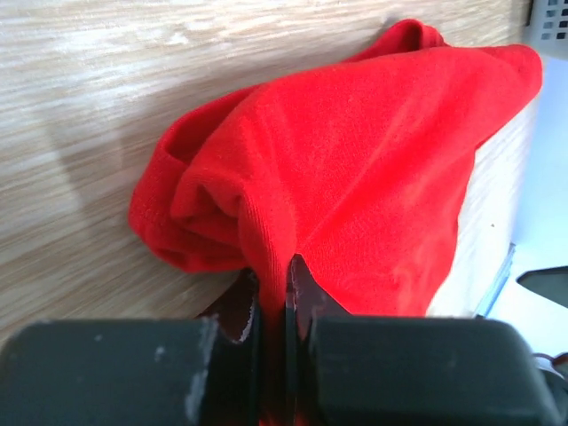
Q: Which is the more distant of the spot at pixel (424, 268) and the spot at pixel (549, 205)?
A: the spot at pixel (549, 205)
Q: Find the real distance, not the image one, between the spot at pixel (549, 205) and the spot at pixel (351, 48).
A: 63.1cm
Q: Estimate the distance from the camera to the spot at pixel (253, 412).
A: 7.1cm
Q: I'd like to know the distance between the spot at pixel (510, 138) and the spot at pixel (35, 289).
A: 53.0cm
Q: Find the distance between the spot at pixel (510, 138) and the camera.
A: 45.6cm
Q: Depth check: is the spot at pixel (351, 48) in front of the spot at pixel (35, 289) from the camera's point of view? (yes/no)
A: no
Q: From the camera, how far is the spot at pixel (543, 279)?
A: 26.6cm
